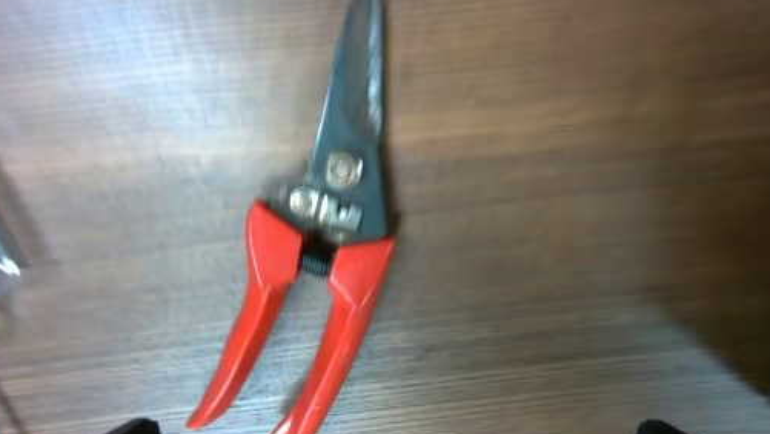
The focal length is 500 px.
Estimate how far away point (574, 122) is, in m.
0.164
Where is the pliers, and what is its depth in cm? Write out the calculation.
Position in the image: (317, 233)
Edge pixels: (256, 200), (393, 246)
Size in pixels = √((393 - 256)² + (246 - 200)²) = 145 px
True size ≈ 4.8 cm
Distance = focal length × true size / size in pixels = 500 × 4.8 / 145 = 16.6 cm
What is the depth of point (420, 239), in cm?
17.9
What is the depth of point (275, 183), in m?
0.173
